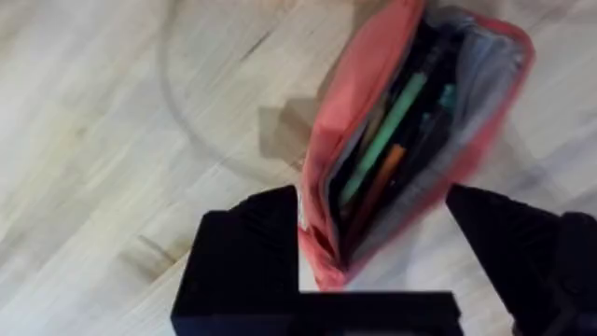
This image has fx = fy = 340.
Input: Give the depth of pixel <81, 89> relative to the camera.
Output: 11.4 inches or so.
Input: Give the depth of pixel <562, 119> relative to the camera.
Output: 10.9 inches or so.
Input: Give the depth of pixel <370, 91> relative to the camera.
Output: 8.3 inches or so.
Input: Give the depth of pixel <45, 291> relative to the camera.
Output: 14.7 inches or so.
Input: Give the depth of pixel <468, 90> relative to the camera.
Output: 8.4 inches or so.
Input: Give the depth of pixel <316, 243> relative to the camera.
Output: 9.1 inches or so.
